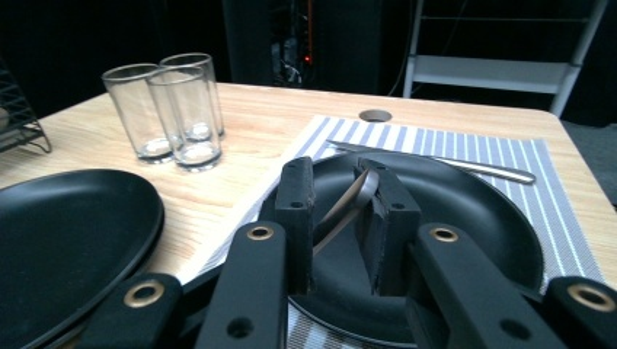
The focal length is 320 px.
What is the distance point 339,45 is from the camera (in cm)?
186.4

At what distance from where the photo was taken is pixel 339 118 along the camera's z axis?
0.484 m

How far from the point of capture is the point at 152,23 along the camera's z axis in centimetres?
137.3

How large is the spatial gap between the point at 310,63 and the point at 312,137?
1.776m

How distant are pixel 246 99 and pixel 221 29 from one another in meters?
1.066

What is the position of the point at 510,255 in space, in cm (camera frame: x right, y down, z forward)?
(14.7, 5.9, 22.8)

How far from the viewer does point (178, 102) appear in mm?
329

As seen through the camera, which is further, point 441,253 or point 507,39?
point 507,39

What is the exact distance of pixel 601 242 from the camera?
0.258m

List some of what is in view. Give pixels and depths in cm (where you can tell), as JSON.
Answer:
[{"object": "knife", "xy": [496, 172], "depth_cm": 33.5}, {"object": "fork", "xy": [349, 202]}]

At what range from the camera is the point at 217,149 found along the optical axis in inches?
15.20

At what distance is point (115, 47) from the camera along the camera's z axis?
51.70 inches

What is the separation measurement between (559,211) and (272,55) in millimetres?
1665

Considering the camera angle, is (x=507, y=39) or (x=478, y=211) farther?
(x=507, y=39)

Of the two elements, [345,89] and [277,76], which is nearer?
[277,76]

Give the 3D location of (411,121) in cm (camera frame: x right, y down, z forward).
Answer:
(15.3, -7.8, 46.6)

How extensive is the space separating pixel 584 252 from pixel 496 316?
28.0 cm

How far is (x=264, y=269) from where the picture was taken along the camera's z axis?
0.058 metres
